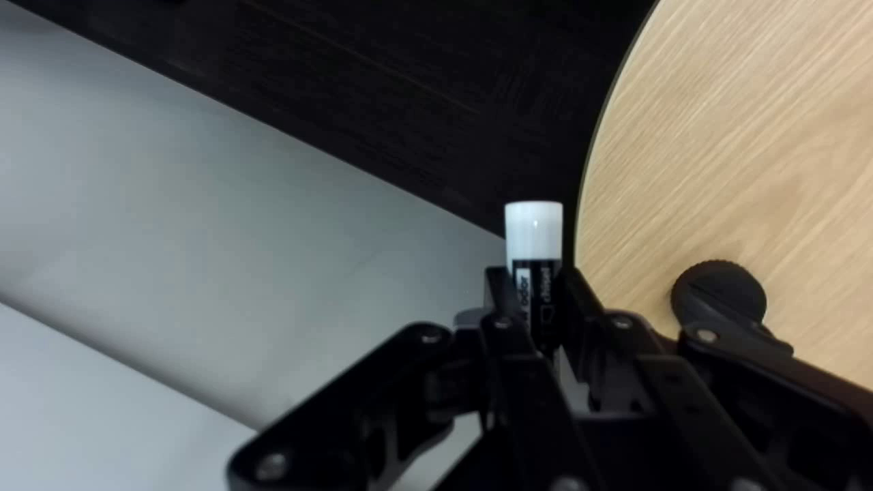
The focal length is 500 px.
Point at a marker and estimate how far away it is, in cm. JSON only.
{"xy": [535, 217], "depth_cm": 16.3}
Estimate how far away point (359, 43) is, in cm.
113.0
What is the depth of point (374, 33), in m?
1.12
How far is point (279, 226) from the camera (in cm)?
74.8
